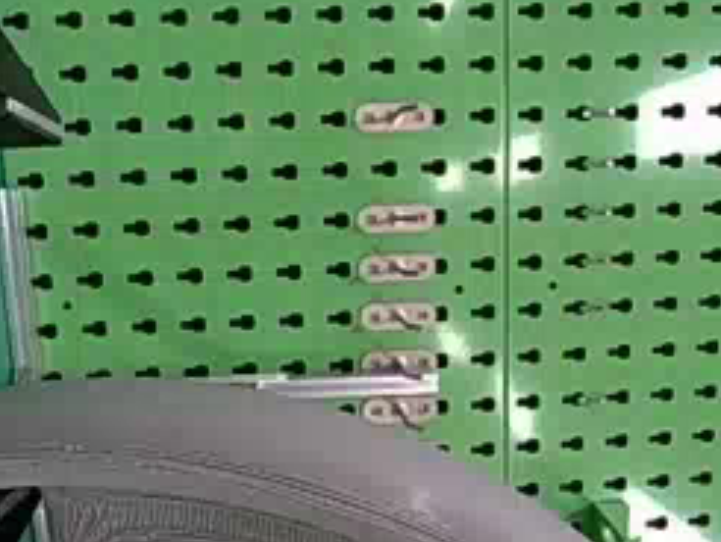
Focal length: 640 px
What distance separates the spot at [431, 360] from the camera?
66.6 centimeters

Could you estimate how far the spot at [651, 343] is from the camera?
69.1 centimeters

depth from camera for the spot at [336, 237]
64.6 centimeters

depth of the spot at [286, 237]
64.1 centimeters

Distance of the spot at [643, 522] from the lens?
70.9 centimeters

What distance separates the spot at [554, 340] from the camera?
68.0 centimeters

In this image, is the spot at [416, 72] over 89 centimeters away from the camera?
nope

